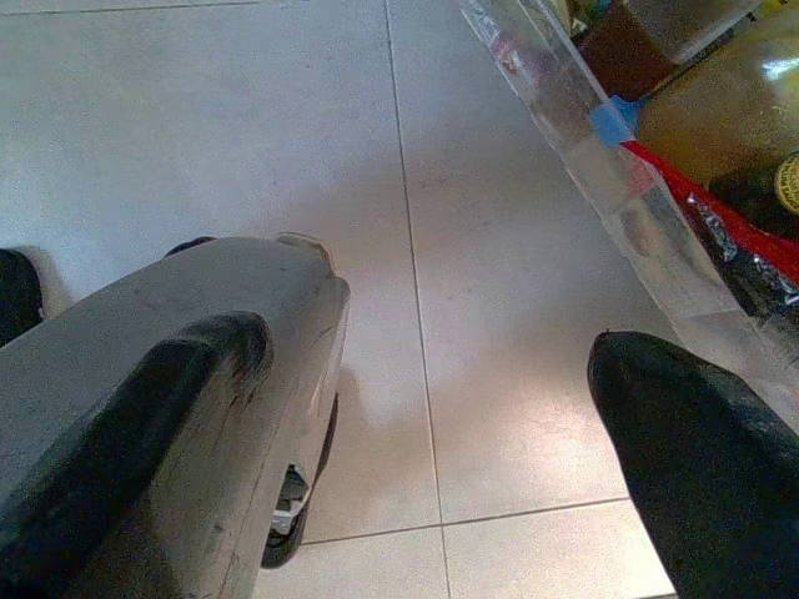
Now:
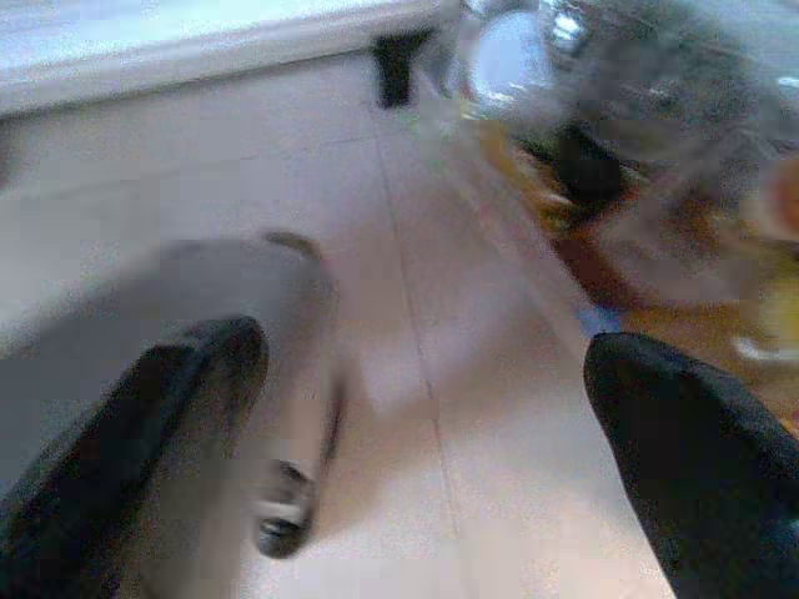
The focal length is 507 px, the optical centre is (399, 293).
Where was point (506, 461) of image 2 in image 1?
[483, 315]
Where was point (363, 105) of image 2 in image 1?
out of view
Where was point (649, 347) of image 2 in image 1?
on the gripper
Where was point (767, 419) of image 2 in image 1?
on the gripper
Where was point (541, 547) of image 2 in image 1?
[512, 401]
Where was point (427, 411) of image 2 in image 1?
[408, 261]
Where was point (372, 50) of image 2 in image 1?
out of view
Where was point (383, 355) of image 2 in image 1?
[368, 202]
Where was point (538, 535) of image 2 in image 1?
[511, 390]
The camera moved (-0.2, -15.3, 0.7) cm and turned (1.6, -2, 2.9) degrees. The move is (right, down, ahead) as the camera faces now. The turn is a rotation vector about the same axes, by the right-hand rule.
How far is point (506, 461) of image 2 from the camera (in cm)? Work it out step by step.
Match in image 1: (483, 315)
Lens distortion: small
Corrected for the turn = (483, 315) rotated by (-1.6, 2, -2.9) degrees = (503, 325)
Disparity in y = 325 - 461 = -136 px
Pixels from centre = 325 - 293 = 32 px
Depth = (focal length * move down - pixels from centre * move ahead) / disparity = (507 * (-15.3) - 32 * 0.7) / (-136) = (-7757.1 - 22.4) / (-136) = -7779.5 / (-136) = 57.2 cm
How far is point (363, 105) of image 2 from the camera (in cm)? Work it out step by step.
Match in image 1: out of view, so can't triangulate
Estimated depth: about 54.2 cm
